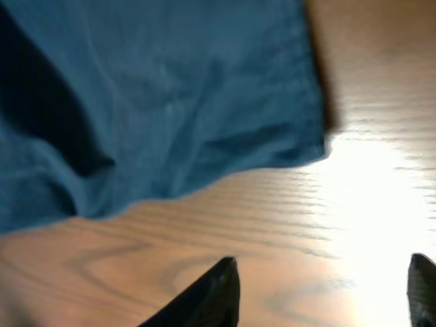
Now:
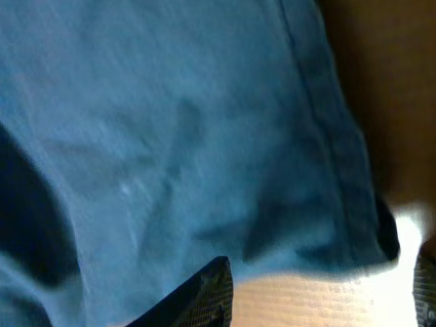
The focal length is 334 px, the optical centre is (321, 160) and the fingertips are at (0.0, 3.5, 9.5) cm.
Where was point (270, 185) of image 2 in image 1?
[260, 116]
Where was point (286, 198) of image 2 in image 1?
[269, 124]
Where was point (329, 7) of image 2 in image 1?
[312, 32]
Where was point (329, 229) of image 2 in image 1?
[291, 141]
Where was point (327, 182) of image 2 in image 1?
[294, 117]
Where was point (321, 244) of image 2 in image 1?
[286, 149]
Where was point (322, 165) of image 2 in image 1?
[293, 108]
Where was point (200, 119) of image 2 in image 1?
[221, 73]
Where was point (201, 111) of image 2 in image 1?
[223, 68]
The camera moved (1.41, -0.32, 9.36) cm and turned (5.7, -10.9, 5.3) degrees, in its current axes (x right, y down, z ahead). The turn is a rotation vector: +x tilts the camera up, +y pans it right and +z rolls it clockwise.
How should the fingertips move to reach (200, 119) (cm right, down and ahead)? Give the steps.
Match in image 1: (221, 73)
Lens distortion: small
With the camera's turn undone = (221, 73) rotated by (-5.7, 10.9, -5.3) degrees = (283, 117)
Shift in x = 283 - 200 = 83 px
Pixels from centre = 283 - 321 = -38 px
Depth = (focal length · move right - pixels from centre · move ahead) / shift = (334 · 1.41 - (-38) · 9.36) / 83 = (470.94 - (-355.68)) / 83 = 826.62 / 83 = 10.0 cm
Right of the camera = (x - centre x) · depth / focal length = (200 - 321) · 10.0 / 334 = -3.6 cm
Down from the camera = (y - centre y) · depth / focal length = (119 - 160) · 10.0 / 334 = -1.2 cm
Offset = (right, down, depth) - fingertips = (-3.6, -1.2, 10.0) - (0.0, 3.5, 9.5) = (-3.6, -4.7, 0.5) cm
Between the fingers? no
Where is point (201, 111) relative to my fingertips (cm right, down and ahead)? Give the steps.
Match in image 1: (223, 68)
Lens distortion: small
With the camera's turn undone = (223, 68) rotated by (-5.7, 10.9, -5.3) degrees = (284, 112)
Shift in x = 284 - 201 = 83 px
Pixels from centre = 284 - 321 = -37 px
Depth = (focal length · move right - pixels from centre · move ahead) / shift = (334 · 1.41 - (-37) · 9.36) / 83 = (470.94 - (-346.32)) / 83 = 817.26 / 83 = 9.8 cm
Right of the camera = (x - centre x) · depth / focal length = (201 - 321) · 9.8 / 334 = -3.5 cm
Down from the camera = (y - centre y) · depth / focal length = (111 - 160) · 9.8 / 334 = -1.4 cm
Offset = (right, down, depth) - fingertips = (-3.5, -1.4, 9.8) - (0.0, 3.5, 9.5) = (-3.5, -4.9, 0.3) cm
Between the fingers? no
